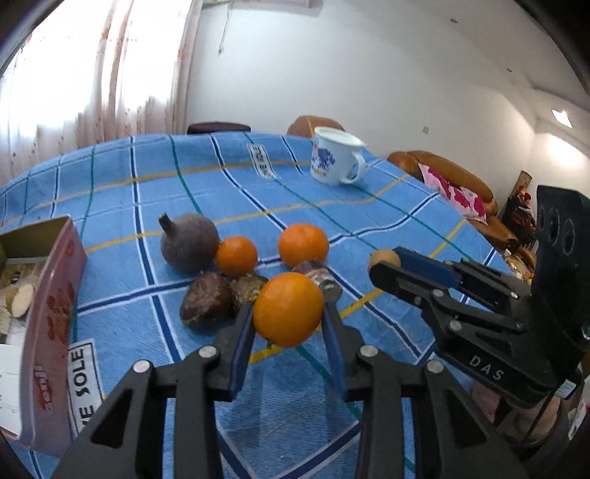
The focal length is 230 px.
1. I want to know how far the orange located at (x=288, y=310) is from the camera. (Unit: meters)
0.101 m
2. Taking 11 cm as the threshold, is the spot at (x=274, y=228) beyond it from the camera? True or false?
true
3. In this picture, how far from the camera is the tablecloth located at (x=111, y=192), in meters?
0.253 m
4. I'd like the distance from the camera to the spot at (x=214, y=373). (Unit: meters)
0.069 m
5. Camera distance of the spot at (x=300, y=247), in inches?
7.6 in
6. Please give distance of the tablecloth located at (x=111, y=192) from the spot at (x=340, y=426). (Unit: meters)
0.386 m
